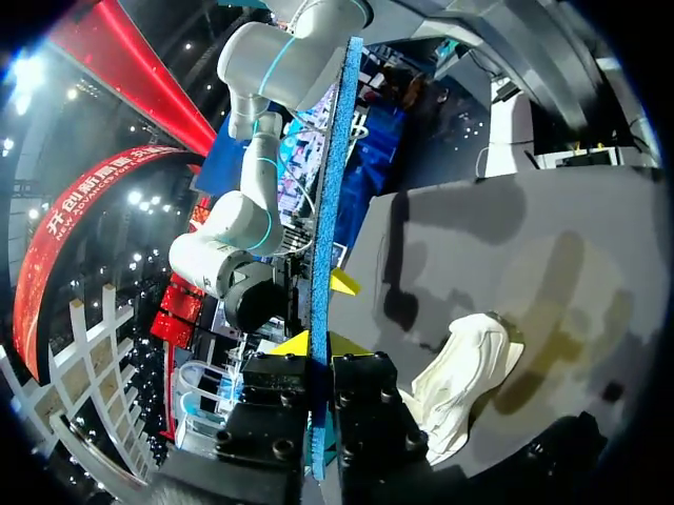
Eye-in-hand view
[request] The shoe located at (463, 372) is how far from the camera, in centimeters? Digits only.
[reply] 20.9
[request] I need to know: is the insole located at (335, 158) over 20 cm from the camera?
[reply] No.
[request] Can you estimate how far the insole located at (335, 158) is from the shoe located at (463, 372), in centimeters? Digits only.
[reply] 28.0
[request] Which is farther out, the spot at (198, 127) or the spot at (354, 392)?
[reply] spot at (198, 127)
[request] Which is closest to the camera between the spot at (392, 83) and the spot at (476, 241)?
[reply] spot at (476, 241)
